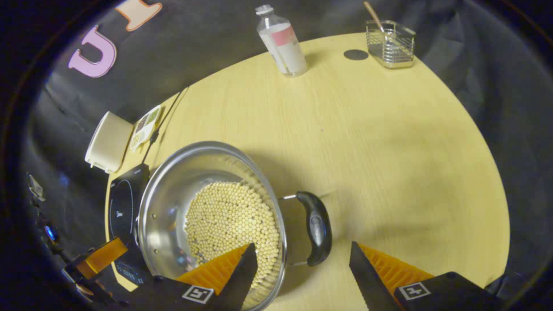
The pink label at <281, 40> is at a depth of 0.271 m.
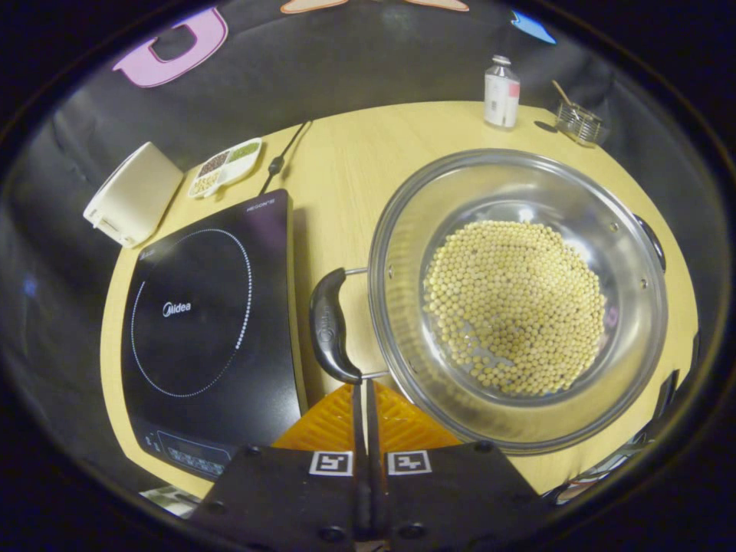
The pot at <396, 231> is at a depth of 0.186 m.
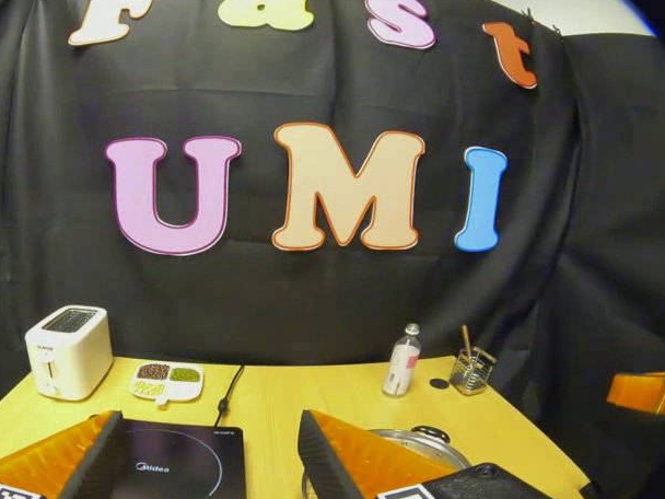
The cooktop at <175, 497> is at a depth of 0.309 m.
